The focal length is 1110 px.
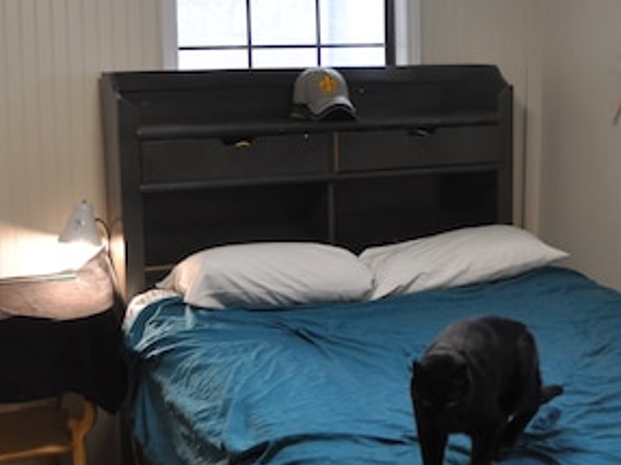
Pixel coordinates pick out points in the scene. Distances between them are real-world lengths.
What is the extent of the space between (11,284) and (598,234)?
2288mm

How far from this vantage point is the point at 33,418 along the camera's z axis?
3915mm

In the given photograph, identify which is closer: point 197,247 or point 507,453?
point 507,453

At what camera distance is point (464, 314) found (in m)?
3.76

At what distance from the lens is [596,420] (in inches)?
108

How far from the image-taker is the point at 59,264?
13.8ft

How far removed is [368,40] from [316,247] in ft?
3.38

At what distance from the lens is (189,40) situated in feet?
14.3

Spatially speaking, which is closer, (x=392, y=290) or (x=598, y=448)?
(x=598, y=448)

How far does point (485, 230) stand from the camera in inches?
171

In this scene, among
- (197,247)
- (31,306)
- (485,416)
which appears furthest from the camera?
(197,247)

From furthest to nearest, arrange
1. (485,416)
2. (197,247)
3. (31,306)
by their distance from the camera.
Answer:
(197,247), (31,306), (485,416)

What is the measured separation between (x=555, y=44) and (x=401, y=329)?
170cm

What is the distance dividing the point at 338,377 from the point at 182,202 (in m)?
1.42

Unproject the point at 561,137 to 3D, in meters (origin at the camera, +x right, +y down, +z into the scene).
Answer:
(1.07, -0.40, 4.66)

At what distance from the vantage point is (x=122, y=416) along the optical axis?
418cm

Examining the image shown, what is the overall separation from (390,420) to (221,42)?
2.12 meters

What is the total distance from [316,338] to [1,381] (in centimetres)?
101

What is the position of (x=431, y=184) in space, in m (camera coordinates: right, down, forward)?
(0.51, -0.20, 4.69)

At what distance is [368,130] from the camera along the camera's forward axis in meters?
4.24

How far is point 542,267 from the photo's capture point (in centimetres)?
423

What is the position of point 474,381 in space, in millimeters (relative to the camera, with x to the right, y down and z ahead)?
(341, 309, 2292)

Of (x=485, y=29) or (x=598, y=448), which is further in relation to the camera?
(x=485, y=29)
